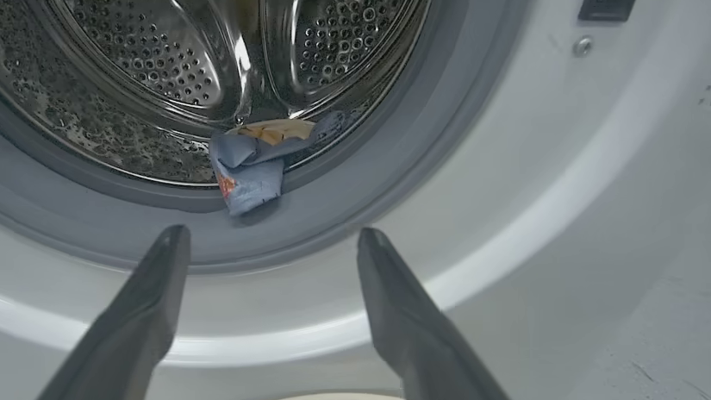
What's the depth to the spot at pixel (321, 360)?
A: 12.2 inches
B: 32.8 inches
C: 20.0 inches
A

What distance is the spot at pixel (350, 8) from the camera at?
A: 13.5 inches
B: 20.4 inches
B

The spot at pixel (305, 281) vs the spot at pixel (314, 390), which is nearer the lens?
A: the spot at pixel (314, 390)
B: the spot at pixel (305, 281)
B

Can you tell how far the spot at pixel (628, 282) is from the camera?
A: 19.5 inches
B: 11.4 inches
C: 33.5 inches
B

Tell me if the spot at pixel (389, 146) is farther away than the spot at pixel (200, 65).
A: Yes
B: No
B

